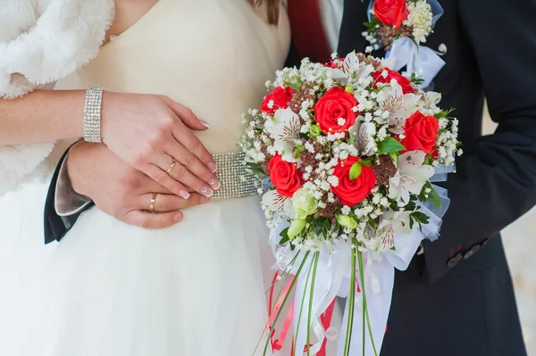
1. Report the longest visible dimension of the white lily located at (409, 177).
60 mm
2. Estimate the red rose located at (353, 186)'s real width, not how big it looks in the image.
48 mm
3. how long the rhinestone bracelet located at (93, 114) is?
59 mm
